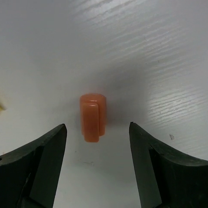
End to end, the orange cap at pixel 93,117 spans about 1.9 inches.
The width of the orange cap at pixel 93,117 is 1.0 inches.
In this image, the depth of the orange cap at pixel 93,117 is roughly 6.3 inches.
